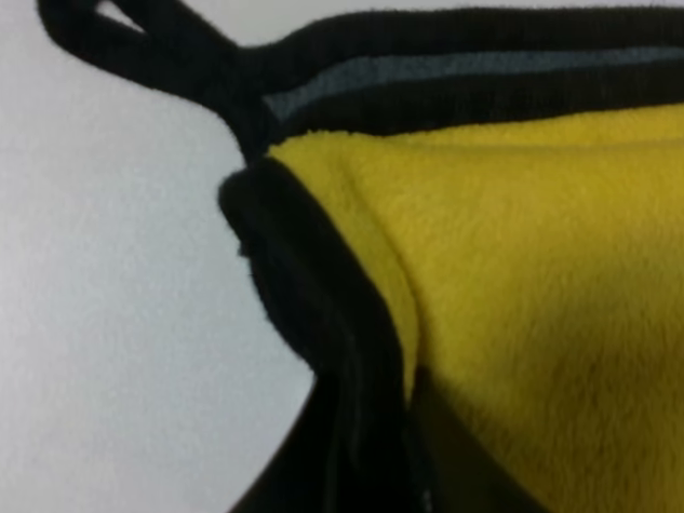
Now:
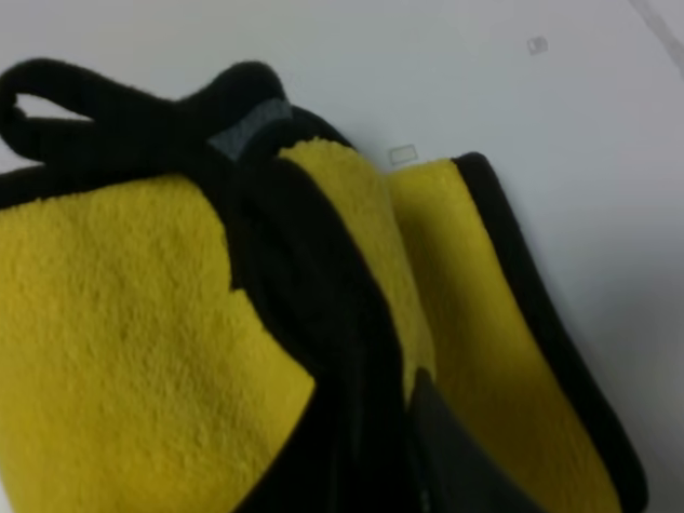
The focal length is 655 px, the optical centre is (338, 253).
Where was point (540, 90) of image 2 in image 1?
out of view
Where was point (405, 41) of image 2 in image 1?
out of view
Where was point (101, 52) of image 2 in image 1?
out of view
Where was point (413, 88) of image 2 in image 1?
out of view
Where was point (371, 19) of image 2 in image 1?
out of view
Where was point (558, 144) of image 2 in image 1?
out of view
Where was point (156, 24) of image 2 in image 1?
out of view
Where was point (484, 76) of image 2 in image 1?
out of view
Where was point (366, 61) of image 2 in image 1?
out of view
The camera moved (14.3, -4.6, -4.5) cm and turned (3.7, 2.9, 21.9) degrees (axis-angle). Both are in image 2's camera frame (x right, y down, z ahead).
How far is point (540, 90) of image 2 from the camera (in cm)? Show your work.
Same point in image 1: out of view, so can't triangulate
Depth ≈ 22.1 cm
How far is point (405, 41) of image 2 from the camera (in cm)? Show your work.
Same point in image 1: out of view, so can't triangulate
Depth ≈ 22.4 cm
